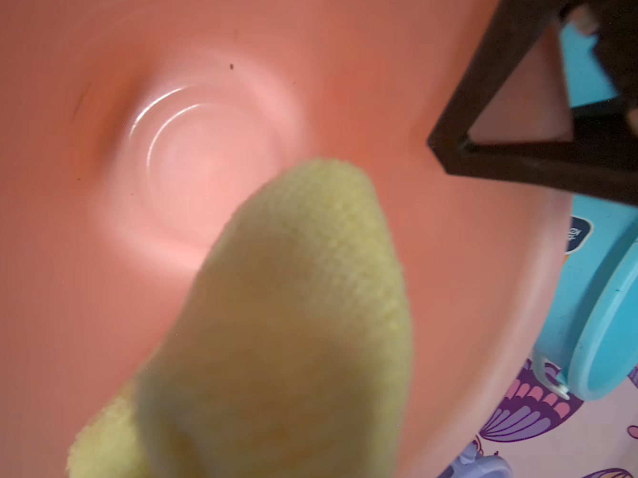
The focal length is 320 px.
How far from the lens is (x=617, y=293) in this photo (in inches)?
11.64

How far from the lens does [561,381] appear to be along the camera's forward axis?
14.21 inches

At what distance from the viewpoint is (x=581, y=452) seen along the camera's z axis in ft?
1.640

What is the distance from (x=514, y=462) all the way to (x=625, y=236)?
0.393 metres

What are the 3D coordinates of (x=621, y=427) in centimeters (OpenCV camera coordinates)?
(39.9, 23.2, 48.4)

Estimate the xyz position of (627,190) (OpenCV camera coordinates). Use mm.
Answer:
(66, -10, 75)

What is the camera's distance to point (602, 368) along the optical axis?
410mm

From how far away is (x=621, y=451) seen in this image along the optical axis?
1.568ft

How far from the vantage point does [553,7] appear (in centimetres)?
6.8

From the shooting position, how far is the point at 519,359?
12.9 centimetres

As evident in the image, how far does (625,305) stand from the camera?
439 millimetres

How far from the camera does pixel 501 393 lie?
0.429 feet

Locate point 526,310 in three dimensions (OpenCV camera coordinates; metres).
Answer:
(0.074, 0.023, 0.125)

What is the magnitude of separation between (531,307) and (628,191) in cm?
6.0

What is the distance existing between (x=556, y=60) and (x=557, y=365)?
364mm
